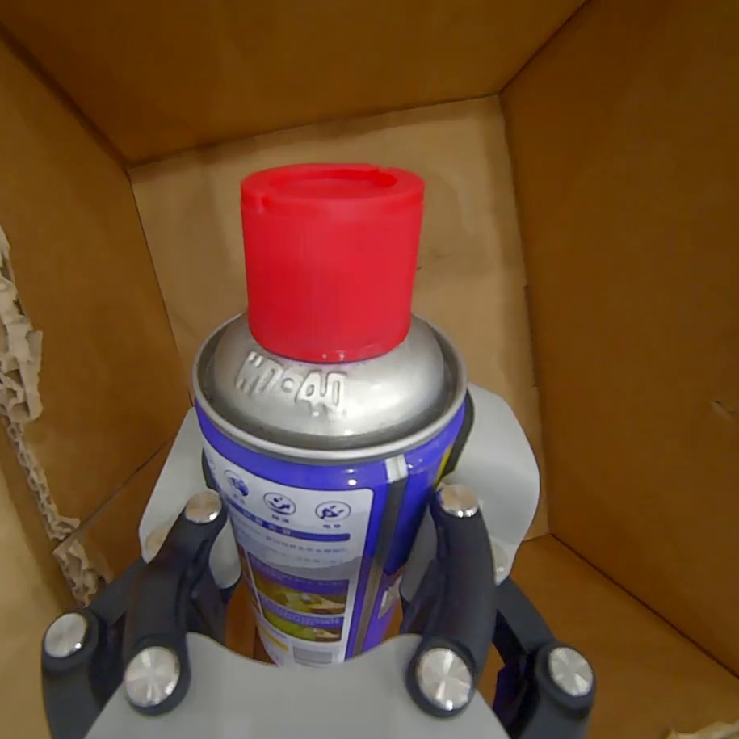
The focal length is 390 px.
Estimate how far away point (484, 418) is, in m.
0.10
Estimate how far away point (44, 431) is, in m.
0.09
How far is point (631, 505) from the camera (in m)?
0.20
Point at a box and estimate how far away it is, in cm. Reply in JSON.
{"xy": [631, 249], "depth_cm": 16.1}
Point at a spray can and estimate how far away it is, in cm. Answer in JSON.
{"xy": [333, 409], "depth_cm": 7.5}
